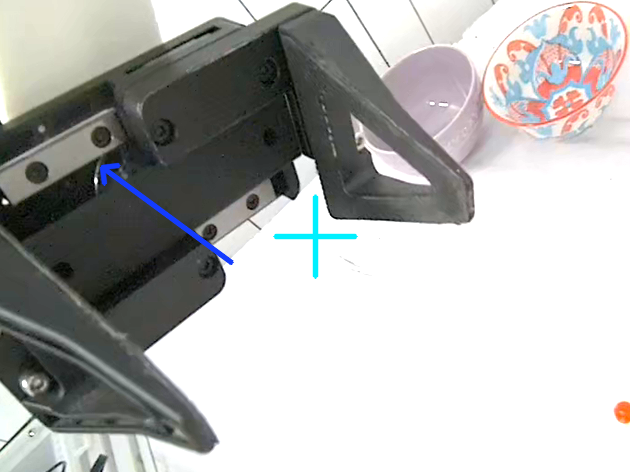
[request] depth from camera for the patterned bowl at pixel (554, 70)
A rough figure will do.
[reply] 547 mm
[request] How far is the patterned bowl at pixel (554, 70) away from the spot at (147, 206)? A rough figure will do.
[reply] 446 mm
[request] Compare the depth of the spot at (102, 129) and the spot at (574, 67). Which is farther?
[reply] The spot at (574, 67)
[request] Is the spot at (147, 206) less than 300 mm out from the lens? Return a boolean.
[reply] True
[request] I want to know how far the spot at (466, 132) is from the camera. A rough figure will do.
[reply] 537 mm
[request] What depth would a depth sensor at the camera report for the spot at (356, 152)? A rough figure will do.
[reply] 230 mm
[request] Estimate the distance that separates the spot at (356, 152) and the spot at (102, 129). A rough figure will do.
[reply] 78 mm
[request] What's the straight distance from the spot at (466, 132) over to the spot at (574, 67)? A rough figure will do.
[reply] 114 mm
